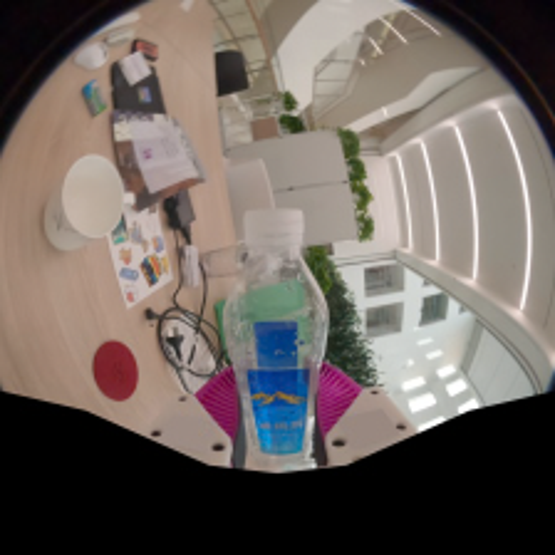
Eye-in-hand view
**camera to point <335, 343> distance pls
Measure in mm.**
It's about 3324mm away.

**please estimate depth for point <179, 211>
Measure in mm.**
416mm from the camera.

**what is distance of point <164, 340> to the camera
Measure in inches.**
Somewhere near 13.5in.

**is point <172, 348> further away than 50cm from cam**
Nope

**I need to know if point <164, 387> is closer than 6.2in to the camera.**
Nope

